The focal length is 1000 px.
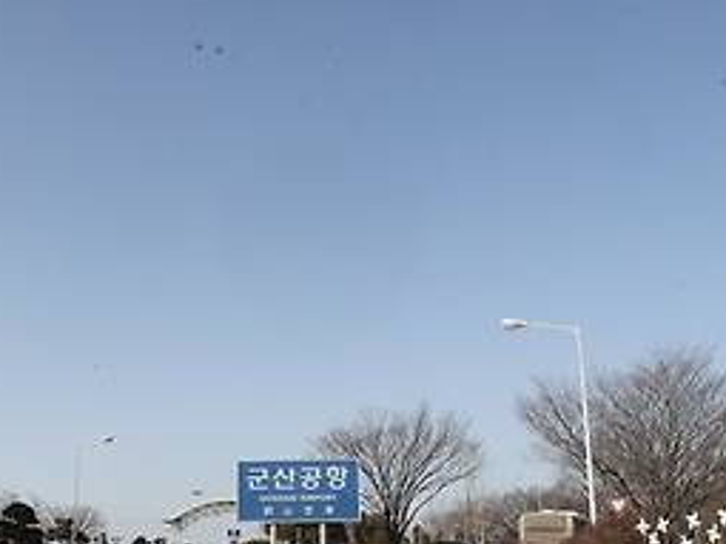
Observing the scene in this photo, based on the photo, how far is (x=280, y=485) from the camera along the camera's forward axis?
4801 centimetres

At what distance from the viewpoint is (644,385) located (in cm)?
3998

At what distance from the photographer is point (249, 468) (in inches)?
1889

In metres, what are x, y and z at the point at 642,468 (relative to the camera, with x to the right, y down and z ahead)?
(10.73, 7.77, 39.26)

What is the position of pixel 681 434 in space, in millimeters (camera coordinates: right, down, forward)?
(12065, 6347, 38850)

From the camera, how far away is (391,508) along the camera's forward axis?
62953 mm

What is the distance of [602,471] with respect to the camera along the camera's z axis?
4180cm

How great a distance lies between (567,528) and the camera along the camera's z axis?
47502 millimetres

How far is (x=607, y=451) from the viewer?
40301mm

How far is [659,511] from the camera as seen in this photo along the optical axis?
126ft

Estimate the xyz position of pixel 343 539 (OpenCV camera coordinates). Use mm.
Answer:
(-1477, 18736, 67984)

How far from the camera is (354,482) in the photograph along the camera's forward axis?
47965 millimetres
